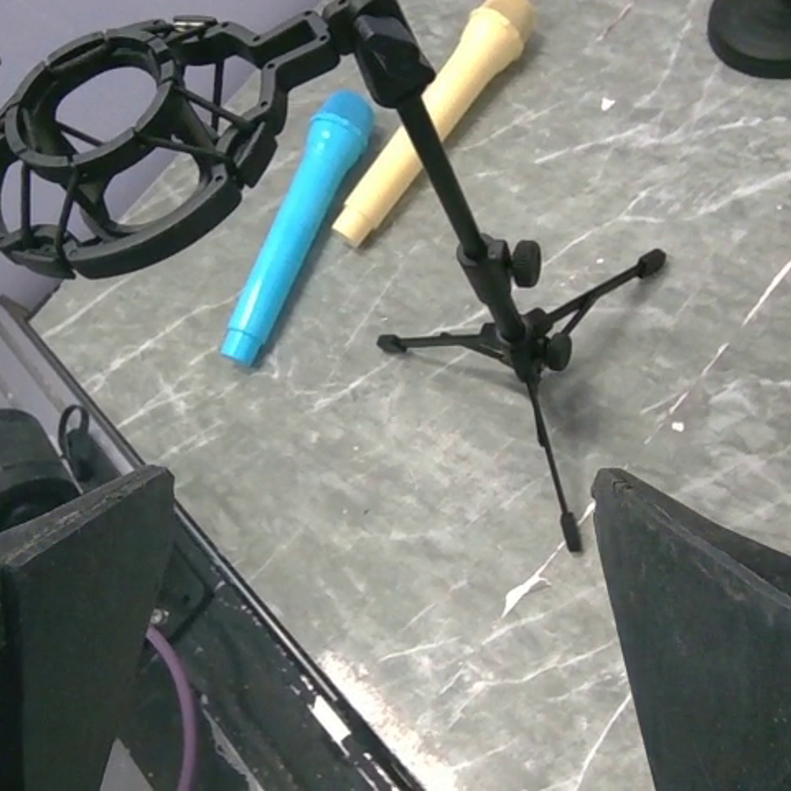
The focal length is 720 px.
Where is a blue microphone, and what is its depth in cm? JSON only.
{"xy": [338, 139], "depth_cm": 56.3}
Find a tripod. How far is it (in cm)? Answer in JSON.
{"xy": [518, 338], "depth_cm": 39.9}
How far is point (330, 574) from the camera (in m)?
0.467
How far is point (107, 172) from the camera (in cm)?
19.4
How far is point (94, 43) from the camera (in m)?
0.216
